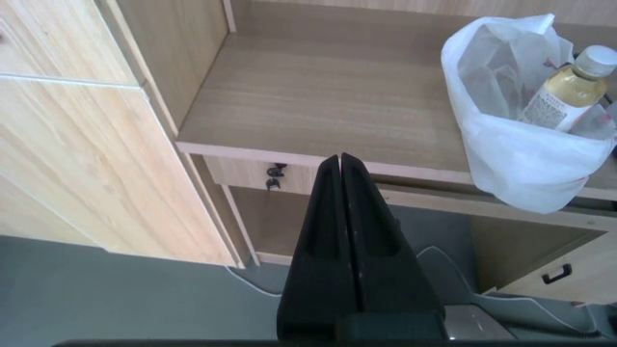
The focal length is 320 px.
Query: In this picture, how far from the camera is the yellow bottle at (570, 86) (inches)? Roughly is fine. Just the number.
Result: 17
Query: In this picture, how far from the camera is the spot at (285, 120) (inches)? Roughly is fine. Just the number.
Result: 22
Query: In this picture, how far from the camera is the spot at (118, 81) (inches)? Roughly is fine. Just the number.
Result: 18
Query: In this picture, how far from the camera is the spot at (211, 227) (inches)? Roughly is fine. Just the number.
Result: 33
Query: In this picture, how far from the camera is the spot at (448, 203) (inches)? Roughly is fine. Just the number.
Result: 24
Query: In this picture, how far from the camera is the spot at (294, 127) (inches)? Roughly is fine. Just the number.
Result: 22
